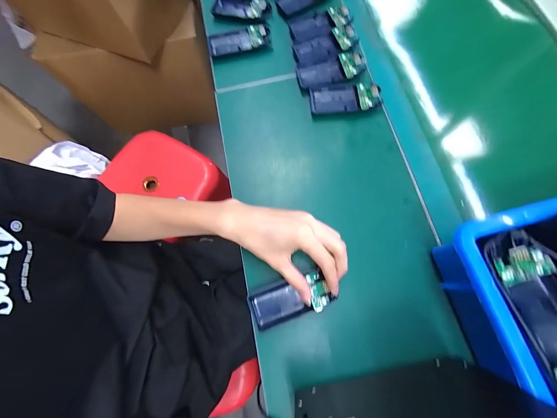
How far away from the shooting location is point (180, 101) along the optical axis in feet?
3.552

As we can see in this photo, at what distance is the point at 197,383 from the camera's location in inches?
14.70

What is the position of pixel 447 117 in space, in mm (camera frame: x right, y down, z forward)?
(1432, -777, 2012)

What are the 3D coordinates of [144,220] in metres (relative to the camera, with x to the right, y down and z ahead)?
(-0.180, 0.016, 0.319)

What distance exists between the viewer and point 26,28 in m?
0.906

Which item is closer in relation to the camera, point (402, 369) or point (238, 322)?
point (402, 369)

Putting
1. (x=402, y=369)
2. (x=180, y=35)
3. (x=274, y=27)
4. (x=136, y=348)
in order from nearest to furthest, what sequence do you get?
(x=402, y=369) → (x=136, y=348) → (x=274, y=27) → (x=180, y=35)

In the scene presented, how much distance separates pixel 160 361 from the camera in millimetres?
337

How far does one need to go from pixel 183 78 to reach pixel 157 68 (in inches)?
4.03

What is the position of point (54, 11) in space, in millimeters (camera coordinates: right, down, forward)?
(-671, -591, 712)

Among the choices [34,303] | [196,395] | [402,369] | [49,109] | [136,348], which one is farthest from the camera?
[49,109]

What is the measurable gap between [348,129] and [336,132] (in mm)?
18

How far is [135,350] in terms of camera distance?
31.9 centimetres

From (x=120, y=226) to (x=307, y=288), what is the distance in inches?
10.56

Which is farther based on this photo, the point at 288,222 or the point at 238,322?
the point at 238,322

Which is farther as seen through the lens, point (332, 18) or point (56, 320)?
point (332, 18)

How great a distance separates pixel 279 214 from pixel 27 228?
0.258 m

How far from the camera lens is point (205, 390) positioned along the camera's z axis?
37.5 cm

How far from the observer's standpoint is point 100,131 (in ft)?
6.681

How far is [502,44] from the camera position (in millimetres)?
1390

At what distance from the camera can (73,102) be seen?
1845mm

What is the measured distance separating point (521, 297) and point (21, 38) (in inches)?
63.25

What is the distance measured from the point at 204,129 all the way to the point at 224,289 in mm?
968
